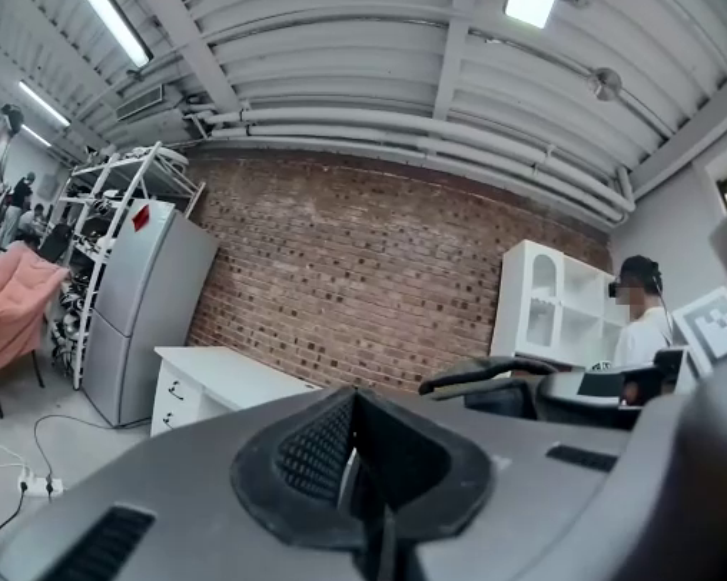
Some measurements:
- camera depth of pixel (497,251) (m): 1.4
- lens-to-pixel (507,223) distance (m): 1.5
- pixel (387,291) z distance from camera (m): 1.4
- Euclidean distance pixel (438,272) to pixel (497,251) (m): 0.5
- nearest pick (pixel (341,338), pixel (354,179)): pixel (341,338)
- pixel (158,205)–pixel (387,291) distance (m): 1.6
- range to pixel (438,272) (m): 1.4
